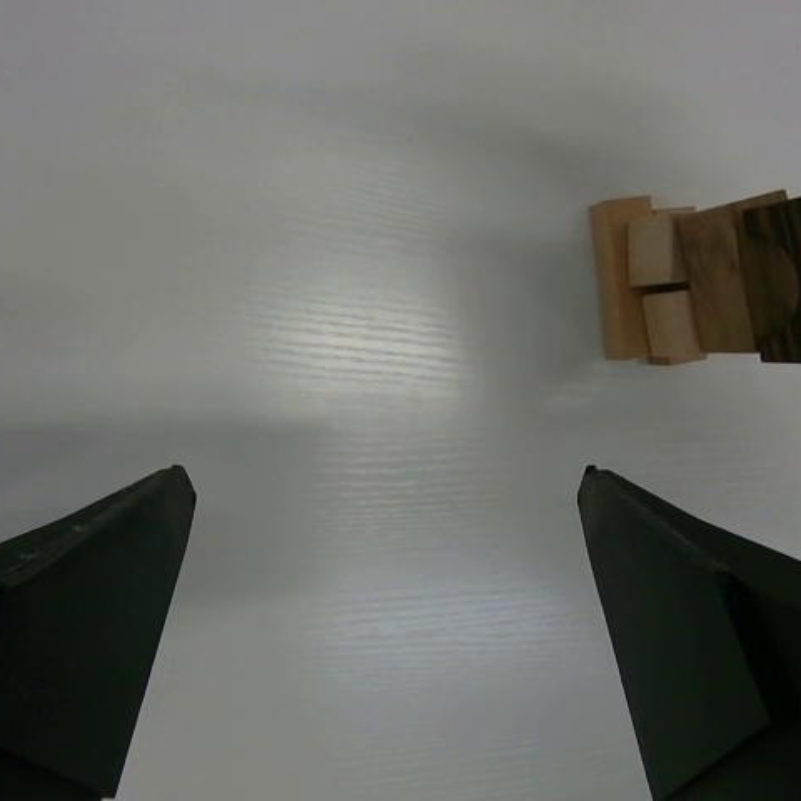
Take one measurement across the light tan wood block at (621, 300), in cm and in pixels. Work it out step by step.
True size ≈ 7.4 cm
Endpoints: (621, 199), (621, 359)
Apparent size = 359 - 199 = 160 px
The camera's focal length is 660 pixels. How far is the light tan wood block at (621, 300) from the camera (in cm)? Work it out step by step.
Distance from the camera = focal length · true size / apparent size = 660 · 7.4 / 160 = 30.5 cm
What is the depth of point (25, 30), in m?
0.23
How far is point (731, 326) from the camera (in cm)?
26.0
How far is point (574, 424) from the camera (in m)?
0.32
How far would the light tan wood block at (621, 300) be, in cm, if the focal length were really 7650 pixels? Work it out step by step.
Distance from the camera = focal length · true size / apparent size = 7650 · 7.4 / 160 = 353.8 cm
